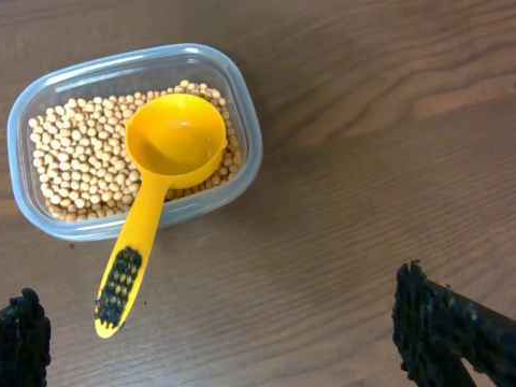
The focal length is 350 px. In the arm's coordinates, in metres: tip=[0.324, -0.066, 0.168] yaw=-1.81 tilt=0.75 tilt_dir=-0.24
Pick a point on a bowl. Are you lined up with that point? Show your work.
Bowl: pixel (151, 69)
Where the gripper would land, going straight down: (207, 312)
Error right in the image ~ -0.042 m
Error up in the image ~ 0.163 m
Image right, in the arm's axes = (cos(yaw), sin(yaw)) = (cos(-1.81), sin(-1.81)) = (-0.237, -0.972)
Image up, in the arm's axes = (-sin(yaw), cos(yaw)) = (0.972, -0.237)
Move = error right * image right + error up * image up = -0.042 * (-0.237, -0.972) + 0.163 * (0.972, -0.237) = (0.168, 0.002) m
Goal = tip + move = (0.324, -0.066) + (0.168, 0.002) = (0.492, -0.064) m
Distance to move = sqrt(0.168**2 + 0.002**2) = 0.168 m
Lined up (within 0.02 m)? 0.168 >= 0.02, so no
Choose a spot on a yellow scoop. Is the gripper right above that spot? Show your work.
Yellow scoop: pixel (174, 130)
Where the gripper would land, going straight down: (207, 312)
Error right in the image ~ -0.025 m
Error up in the image ~ 0.122 m
Image right, in the arm's axes = (cos(yaw), sin(yaw)) = (cos(-1.81), sin(-1.81)) = (-0.237, -0.972)
Image up, in the arm's axes = (-sin(yaw), cos(yaw)) = (0.972, -0.237)
Move = error right * image right + error up * image up = -0.025 * (-0.237, -0.972) + 0.122 * (0.972, -0.237) = (0.125, -0.005) m
Goal = tip + move = (0.324, -0.066) + (0.125, -0.005) = (0.449, -0.071) m
Distance to move = sqrt(0.125**2 + (-0.005)**2) = 0.125 m
Lined up (within 0.02 m)? 0.125 >= 0.02, so no
